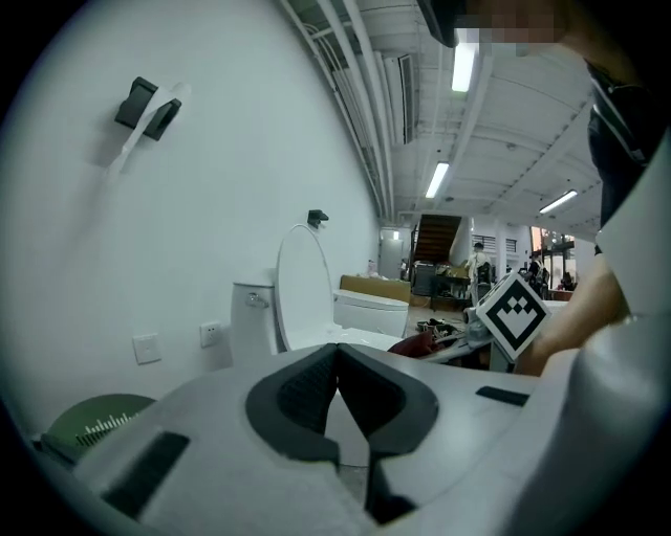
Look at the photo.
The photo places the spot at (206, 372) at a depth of 465 mm.
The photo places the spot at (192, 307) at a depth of 450 mm.
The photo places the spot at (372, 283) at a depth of 1765 mm.
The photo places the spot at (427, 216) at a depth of 4213 mm.
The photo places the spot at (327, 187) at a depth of 1377 mm.
